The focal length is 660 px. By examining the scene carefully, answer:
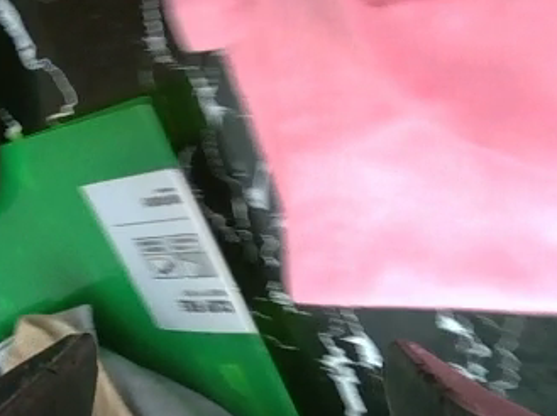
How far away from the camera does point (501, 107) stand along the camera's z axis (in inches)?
7.17

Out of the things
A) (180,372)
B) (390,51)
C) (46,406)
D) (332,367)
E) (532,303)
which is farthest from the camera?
(180,372)

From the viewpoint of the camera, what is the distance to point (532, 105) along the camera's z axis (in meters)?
0.179

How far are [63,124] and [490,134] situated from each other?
153 millimetres

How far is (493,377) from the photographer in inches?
9.10

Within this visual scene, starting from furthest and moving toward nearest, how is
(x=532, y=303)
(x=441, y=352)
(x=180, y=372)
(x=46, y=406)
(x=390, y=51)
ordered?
(x=180, y=372), (x=441, y=352), (x=532, y=303), (x=390, y=51), (x=46, y=406)

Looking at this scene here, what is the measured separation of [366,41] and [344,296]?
0.285 ft

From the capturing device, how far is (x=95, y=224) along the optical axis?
0.262 m

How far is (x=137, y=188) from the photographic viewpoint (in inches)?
9.30

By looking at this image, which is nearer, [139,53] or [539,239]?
[539,239]

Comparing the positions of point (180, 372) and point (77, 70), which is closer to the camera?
point (77, 70)

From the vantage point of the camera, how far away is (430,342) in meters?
0.235

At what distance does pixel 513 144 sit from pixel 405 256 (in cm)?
5.1

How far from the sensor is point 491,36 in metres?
0.174

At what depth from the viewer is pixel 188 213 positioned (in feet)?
0.754

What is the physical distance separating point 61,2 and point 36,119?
0.052 meters

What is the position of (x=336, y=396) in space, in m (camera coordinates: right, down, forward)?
(0.024, 0.079, 0.270)

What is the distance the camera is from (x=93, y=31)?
227 millimetres

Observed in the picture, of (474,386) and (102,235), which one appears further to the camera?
(102,235)

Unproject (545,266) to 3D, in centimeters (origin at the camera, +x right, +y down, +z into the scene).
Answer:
(8.1, 1.8, 20.1)

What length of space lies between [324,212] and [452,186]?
0.134 feet

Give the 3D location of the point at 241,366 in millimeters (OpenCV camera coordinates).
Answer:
(-15, 64, 263)

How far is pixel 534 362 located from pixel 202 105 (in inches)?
5.55
